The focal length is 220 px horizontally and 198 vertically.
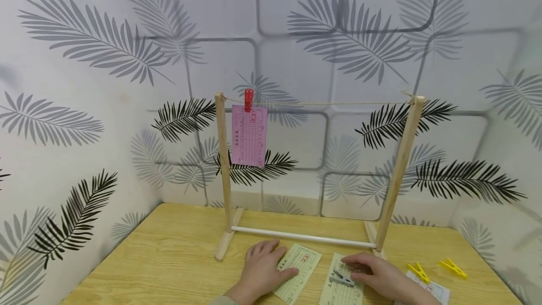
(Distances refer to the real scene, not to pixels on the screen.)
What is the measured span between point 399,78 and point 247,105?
37.5 centimetres

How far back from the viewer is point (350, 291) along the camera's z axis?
1.650 feet

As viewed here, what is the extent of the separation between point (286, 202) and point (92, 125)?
594 mm

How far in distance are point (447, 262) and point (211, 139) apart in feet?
2.42

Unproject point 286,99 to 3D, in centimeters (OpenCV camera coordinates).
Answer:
(4.5, -16.1, 59.4)

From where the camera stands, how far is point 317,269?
0.55m

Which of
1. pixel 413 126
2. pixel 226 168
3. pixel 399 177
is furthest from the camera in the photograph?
pixel 226 168

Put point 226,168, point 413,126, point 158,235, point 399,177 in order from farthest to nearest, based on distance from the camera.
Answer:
point 158,235, point 226,168, point 399,177, point 413,126

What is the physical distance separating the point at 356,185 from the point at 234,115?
431 mm

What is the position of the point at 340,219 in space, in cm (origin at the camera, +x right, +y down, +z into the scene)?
(23.0, 24.1, 71.3)

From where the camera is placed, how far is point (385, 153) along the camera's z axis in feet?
2.01

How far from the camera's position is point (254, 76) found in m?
0.58

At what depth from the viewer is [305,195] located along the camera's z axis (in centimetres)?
70.6

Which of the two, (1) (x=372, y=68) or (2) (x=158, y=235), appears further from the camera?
(2) (x=158, y=235)

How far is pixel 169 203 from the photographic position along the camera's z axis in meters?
0.81

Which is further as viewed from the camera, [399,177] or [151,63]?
[151,63]

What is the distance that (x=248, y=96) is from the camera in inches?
19.00

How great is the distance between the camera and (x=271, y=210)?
766 mm

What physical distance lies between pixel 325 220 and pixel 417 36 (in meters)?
0.60

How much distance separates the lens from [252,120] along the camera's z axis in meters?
0.50

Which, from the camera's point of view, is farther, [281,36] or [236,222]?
[236,222]

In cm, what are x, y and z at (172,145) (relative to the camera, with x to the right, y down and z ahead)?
(-31.5, -2.6, 70.5)

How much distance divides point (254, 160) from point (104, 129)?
1.352 ft
